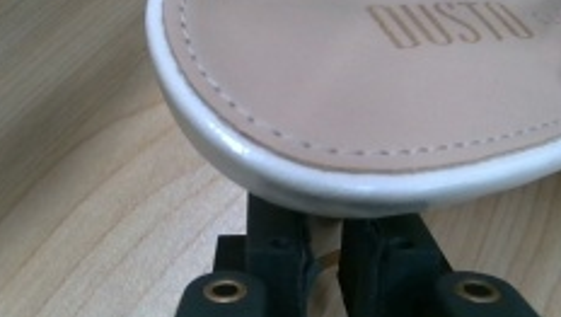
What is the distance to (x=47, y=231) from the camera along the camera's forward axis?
122mm

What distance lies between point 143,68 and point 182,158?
0.113ft

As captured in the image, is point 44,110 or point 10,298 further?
point 44,110

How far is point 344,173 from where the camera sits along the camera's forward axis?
61 mm

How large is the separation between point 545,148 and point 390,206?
0.87 inches

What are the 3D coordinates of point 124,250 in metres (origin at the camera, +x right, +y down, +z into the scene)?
(-0.036, 0.021, 0.120)

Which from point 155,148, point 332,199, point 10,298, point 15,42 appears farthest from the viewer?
point 15,42

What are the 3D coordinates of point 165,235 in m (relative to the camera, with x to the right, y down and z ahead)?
(-0.027, 0.018, 0.122)

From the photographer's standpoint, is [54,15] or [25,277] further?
[54,15]

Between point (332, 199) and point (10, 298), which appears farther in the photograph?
point (10, 298)

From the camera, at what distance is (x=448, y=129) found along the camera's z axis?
2.67 inches

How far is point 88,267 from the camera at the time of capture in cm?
11.7

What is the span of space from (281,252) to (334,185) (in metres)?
0.018

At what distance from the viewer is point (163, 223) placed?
4.88 inches

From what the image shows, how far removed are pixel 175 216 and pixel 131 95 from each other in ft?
0.135

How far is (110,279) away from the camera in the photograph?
0.116 m

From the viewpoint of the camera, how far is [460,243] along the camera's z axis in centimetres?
12.3

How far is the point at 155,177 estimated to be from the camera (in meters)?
0.131

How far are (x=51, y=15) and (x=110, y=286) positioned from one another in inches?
3.73

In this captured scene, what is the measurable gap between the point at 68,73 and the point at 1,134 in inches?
1.02

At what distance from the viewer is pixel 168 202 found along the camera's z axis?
127 mm

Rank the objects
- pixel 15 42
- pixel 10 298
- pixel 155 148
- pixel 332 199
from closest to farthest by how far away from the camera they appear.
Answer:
pixel 332 199, pixel 10 298, pixel 155 148, pixel 15 42

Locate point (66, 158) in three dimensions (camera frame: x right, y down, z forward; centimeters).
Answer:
(-5.6, 0.0, 13.4)
